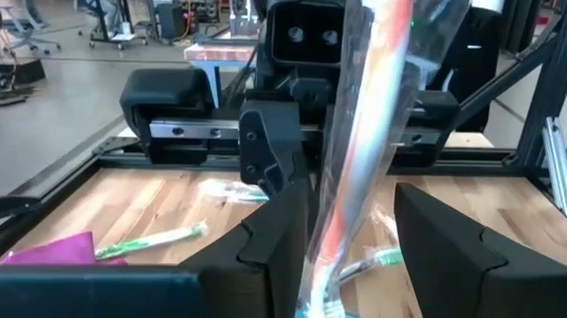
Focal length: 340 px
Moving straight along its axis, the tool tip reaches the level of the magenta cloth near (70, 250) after 0.218 m.
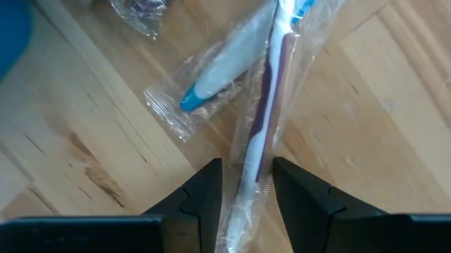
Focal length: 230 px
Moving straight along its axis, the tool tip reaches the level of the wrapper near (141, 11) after 0.019 m.
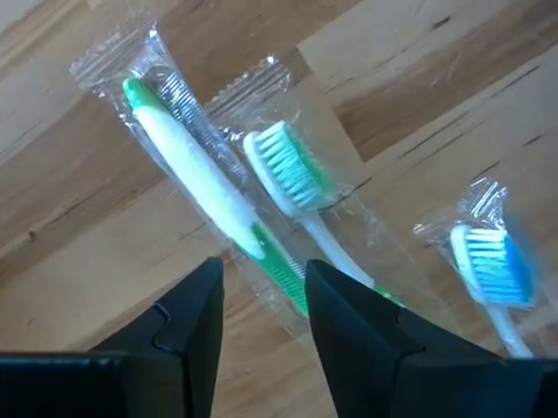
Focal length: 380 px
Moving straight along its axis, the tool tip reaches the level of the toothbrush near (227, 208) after 0.017 m.
